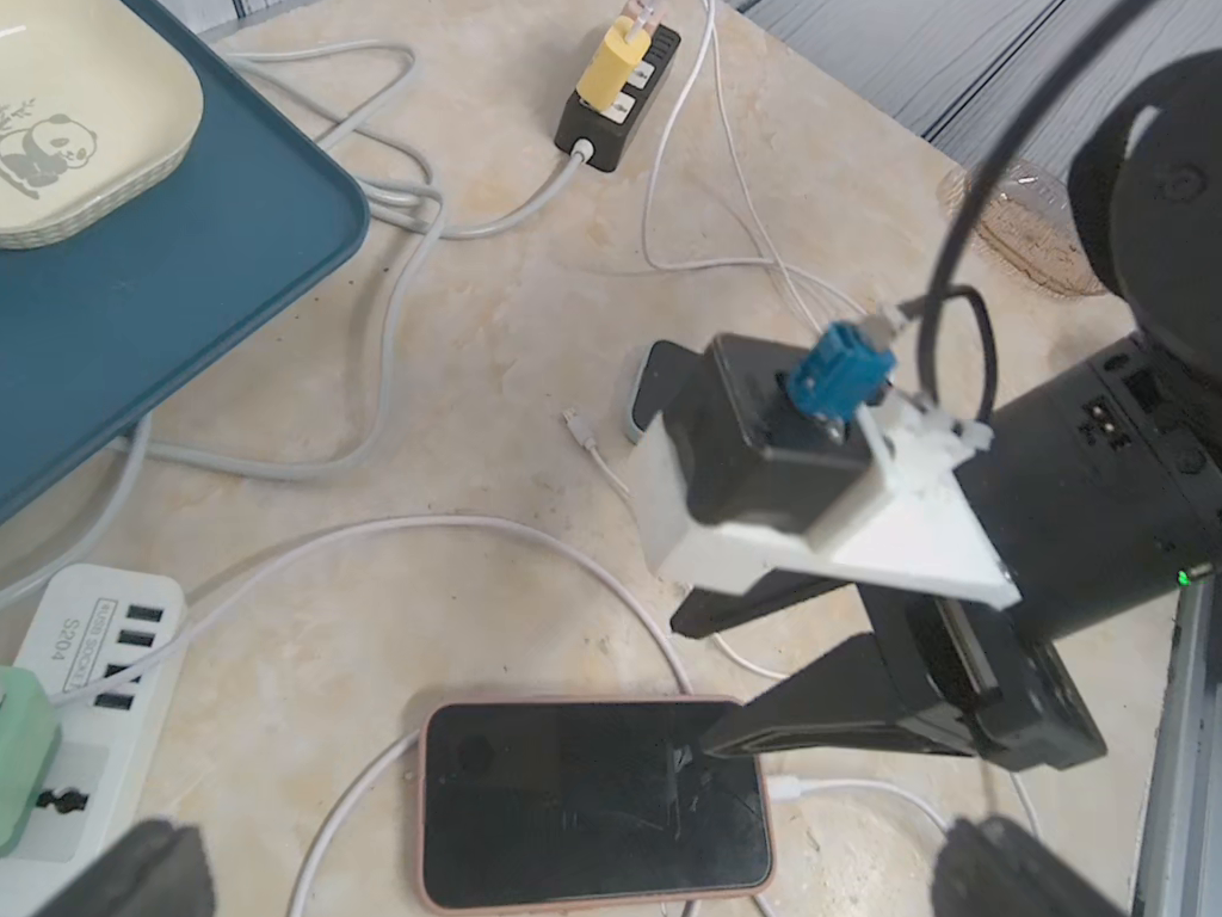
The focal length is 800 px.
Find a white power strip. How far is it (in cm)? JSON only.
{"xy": [105, 614], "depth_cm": 29.4}
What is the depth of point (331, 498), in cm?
37.2
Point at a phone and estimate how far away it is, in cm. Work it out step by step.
Position in the image: (574, 802)
Edge pixels: (418, 807), (766, 801)
Apparent size = √((766 - 418)² + (807 - 801)²) = 348 px
Real size ≈ 14.6 cm
Depth = focal length · real size / apparent size = 800 · 14.6 / 348 = 33.6 cm
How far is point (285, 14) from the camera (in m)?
0.551
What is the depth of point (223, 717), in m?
0.314
